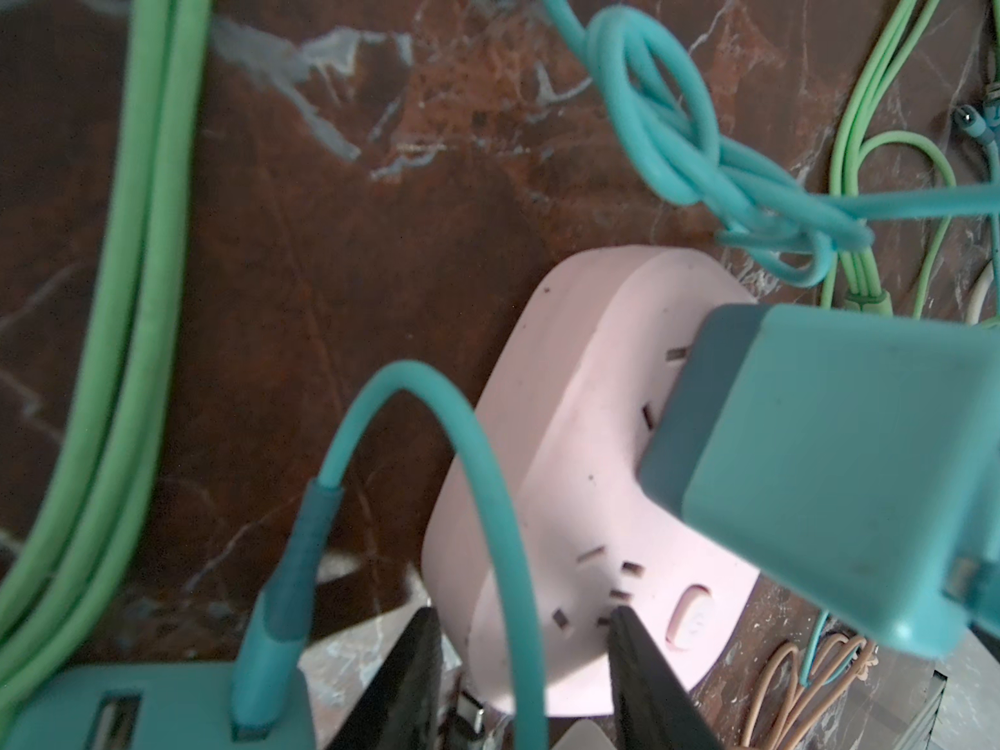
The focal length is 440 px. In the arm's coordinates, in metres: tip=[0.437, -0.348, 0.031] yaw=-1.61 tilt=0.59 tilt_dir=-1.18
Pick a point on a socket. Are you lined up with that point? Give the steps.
Socket: pixel (595, 352)
Spot straight below the gripper: (521, 636)
Error right in the image ≈ 0.010 m
Error up in the image ≈ 0.058 m
Image right, in the arm's axes = (cos(yaw), sin(yaw)) = (cos(-1.61), sin(-1.61)) = (-0.039, -0.999)
Image up, in the arm's axes = (-sin(yaw), cos(yaw)) = (0.999, -0.039)
Move = error right * image right + error up * image up = 0.010 * (-0.039, -0.999) + 0.058 * (0.999, -0.039) = (0.058, -0.012) m
New position = tip + move = (0.437, -0.348) + (0.058, -0.012) = (0.495, -0.360) m
Distance to move = sqrt(0.058^2 + (-0.012)^2) = 0.059 m
Lined up (within 0.02 m)? 0.059 >= 0.02, so no
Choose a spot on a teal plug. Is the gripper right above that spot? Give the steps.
Teal plug: pixel (272, 645)
Spot straight below the gripper: (521, 636)
Error right in the image ≈ -0.045 m
Error up in the image ≈ 0.016 m, ignoring height (the point only appears below the landing spot because of the viewpoint)
Image right, in the arm's axes = (cos(yaw), sin(yaw)) = (cos(-1.61), sin(-1.61)) = (-0.039, -0.999)
Image up, in the arm's axes = (-sin(yaw), cos(yaw)) = (0.999, -0.039)
Move = error right * image right + error up * image up = -0.045 * (-0.039, -0.999) + 0.016 * (0.999, -0.039) = (0.018, 0.044) m
New position = tip + move = (0.437, -0.348) + (0.018, 0.044) = (0.455, -0.304) m
Distance to move = sqrt(0.018^2 + 0.044^2) = 0.048 m
Lined up (within 0.02 m)? 0.048 >= 0.02, so no
